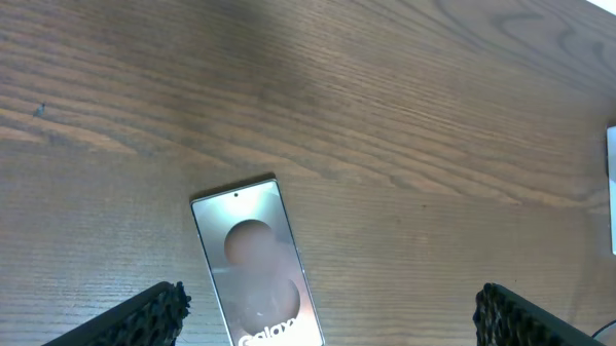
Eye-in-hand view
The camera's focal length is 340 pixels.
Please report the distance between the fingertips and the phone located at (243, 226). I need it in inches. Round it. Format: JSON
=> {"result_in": 8}
